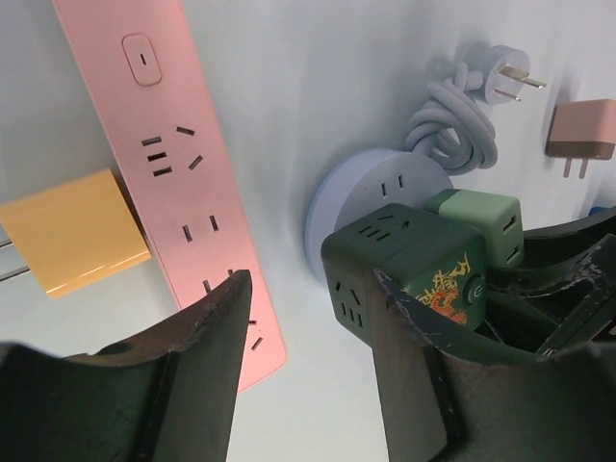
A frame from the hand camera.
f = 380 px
Euclidean distance, fingertips → the pink power strip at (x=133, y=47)?
(A) 23 cm
(B) 11 cm
(B)

How much more must the gripper move forward for its fingers to be level with the plug at (x=495, y=214)?
(A) 9 cm
(B) 2 cm
(C) 17 cm
(D) 5 cm
(D)

Is the plug at (x=495, y=214) left or right of the gripper, and by how much?
(A) right by 9 cm
(B) left by 9 cm
(A)

